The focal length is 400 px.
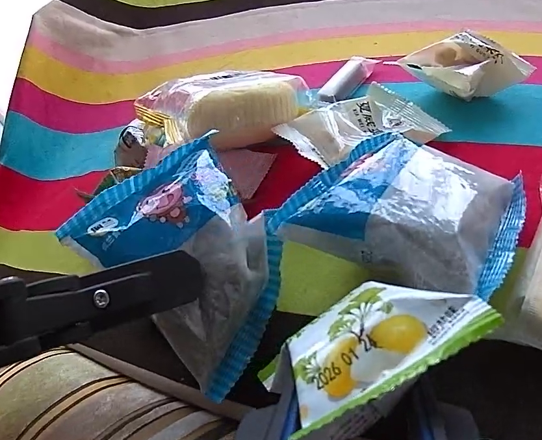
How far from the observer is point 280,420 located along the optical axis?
0.289 ft

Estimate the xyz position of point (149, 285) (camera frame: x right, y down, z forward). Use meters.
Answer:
(-0.041, 0.020, 0.126)

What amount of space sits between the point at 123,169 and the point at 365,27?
244 mm

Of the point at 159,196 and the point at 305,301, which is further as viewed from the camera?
the point at 305,301

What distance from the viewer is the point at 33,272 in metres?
0.317

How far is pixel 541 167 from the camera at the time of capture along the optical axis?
0.545 feet

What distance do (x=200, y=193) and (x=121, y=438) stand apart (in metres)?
0.106

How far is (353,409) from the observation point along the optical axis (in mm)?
82

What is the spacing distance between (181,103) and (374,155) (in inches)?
4.44

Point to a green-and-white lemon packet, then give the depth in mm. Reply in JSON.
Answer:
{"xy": [380, 346], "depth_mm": 93}

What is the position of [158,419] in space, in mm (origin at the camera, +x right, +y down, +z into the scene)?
(-53, 84, 156)

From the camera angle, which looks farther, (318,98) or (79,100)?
(79,100)

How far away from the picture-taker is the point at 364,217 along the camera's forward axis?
0.448 ft

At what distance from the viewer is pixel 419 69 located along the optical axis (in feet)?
0.702

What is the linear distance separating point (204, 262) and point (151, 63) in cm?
39.9

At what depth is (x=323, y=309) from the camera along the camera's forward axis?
167 mm

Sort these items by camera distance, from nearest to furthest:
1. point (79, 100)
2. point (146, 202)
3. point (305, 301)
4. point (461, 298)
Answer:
point (461, 298) < point (146, 202) < point (305, 301) < point (79, 100)

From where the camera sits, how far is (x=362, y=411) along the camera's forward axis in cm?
8.3
